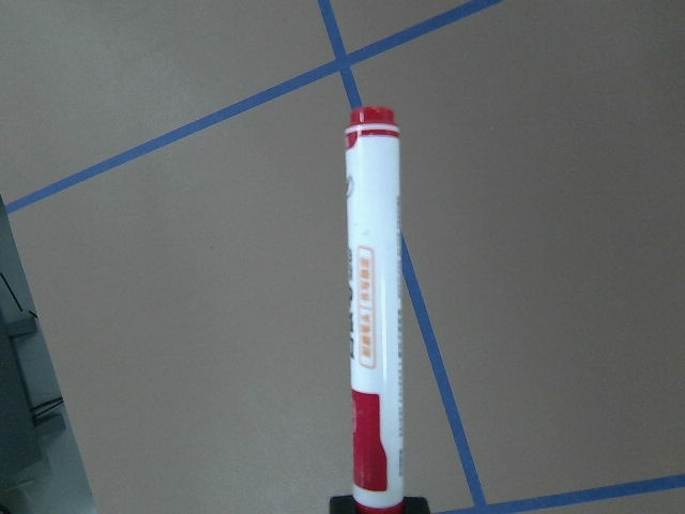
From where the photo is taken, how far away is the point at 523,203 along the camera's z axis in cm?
39.6

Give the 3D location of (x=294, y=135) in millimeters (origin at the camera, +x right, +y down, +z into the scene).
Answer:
(-42, -110, 440)

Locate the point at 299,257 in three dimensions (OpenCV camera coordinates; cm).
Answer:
(-3.9, -0.1, 44.9)

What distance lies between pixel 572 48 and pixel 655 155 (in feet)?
0.335

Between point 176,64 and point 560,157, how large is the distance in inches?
13.77

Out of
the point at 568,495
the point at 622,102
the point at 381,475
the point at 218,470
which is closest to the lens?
the point at 381,475

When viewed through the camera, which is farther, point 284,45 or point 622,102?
point 284,45

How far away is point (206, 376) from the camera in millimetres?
484

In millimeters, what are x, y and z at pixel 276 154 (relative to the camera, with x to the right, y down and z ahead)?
(-59, -94, 446)

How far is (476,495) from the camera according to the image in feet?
1.391

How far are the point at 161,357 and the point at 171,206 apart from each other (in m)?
0.151

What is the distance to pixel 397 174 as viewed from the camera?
0.418 feet

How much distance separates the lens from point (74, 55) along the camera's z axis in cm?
49.3

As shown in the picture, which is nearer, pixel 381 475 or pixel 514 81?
pixel 381 475

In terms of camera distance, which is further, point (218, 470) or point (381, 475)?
point (218, 470)

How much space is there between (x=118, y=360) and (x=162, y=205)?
168 mm

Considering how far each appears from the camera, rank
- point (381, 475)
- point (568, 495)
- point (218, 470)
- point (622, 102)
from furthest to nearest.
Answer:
point (218, 470) → point (568, 495) → point (622, 102) → point (381, 475)

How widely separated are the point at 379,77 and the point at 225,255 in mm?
212

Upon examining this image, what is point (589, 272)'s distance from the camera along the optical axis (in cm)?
38.7

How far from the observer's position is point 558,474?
0.406 m

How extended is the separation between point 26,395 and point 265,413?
4.276 ft

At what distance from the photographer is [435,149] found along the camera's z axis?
41.0cm

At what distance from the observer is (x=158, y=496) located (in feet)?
1.673
